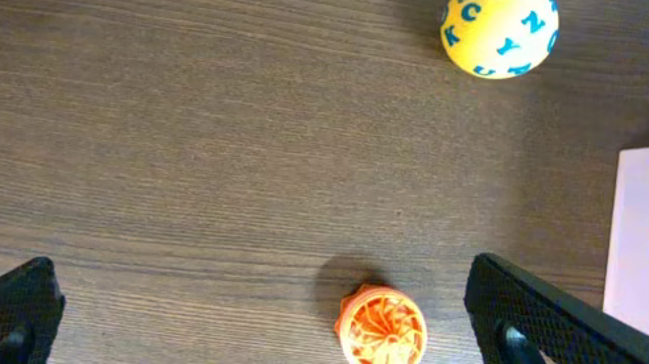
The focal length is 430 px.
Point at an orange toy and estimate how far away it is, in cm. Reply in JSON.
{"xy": [381, 331], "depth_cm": 24.8}
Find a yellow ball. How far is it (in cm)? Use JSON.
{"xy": [499, 27], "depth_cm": 24.7}
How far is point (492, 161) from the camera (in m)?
0.30
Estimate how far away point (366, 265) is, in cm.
28.1
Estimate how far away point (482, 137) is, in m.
0.30
